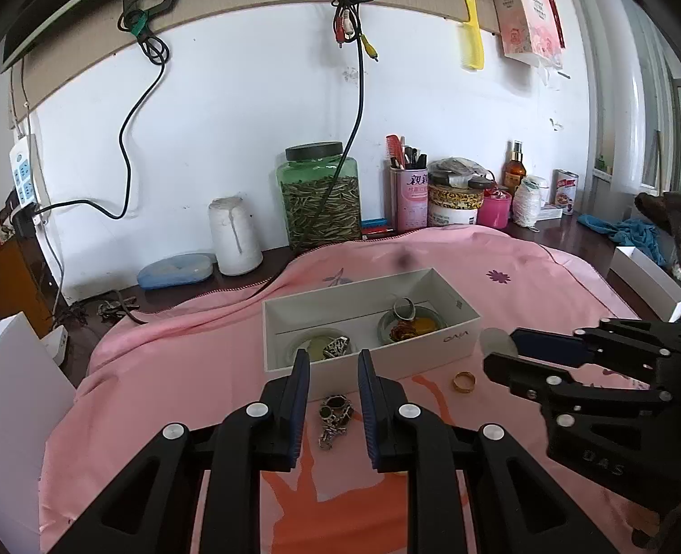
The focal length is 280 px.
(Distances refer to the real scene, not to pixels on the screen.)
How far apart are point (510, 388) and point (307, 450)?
0.479 ft

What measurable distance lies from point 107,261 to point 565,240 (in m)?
0.927

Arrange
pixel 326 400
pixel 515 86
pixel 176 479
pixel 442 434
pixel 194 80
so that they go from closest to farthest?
1. pixel 176 479
2. pixel 442 434
3. pixel 326 400
4. pixel 194 80
5. pixel 515 86

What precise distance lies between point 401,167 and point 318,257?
0.673ft

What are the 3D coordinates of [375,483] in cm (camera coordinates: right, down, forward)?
(2.5, 13.9, 14.9)

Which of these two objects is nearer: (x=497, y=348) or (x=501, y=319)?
(x=497, y=348)

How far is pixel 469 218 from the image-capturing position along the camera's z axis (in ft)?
1.468

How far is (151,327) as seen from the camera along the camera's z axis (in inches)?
10.94

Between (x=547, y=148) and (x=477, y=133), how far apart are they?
0.275 meters

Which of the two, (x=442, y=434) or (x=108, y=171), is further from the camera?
(x=108, y=171)

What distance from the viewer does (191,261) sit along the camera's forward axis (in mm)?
419

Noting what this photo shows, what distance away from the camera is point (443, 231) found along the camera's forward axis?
43.9 cm

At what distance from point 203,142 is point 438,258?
40.5 centimetres

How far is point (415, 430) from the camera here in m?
0.070

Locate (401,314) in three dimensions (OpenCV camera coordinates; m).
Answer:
(0.064, 0.039, 0.282)

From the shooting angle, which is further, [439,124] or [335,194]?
[439,124]

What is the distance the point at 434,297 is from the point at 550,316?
6.10 inches

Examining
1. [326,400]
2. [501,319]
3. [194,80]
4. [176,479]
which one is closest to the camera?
[176,479]

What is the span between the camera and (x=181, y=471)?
0.050 metres

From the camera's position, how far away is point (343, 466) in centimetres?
16.3

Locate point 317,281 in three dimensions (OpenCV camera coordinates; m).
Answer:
(-0.030, 0.006, 0.371)

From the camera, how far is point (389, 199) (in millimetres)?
501

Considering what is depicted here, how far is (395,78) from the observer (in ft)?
1.264
